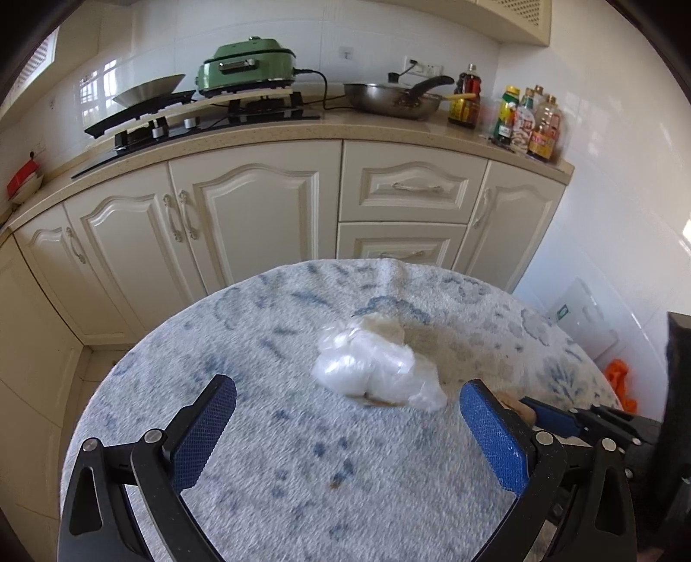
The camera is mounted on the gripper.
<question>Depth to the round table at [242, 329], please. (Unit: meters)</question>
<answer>Roughly 0.22 meters.</answer>
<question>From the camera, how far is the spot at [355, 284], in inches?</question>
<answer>Roughly 11 inches from the viewpoint.</answer>
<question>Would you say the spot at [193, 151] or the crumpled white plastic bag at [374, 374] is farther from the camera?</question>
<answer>The spot at [193, 151] lies farther out.</answer>
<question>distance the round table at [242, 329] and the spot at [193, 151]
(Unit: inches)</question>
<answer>The distance is about 19 inches.</answer>
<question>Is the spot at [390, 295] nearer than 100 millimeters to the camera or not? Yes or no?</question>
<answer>no</answer>
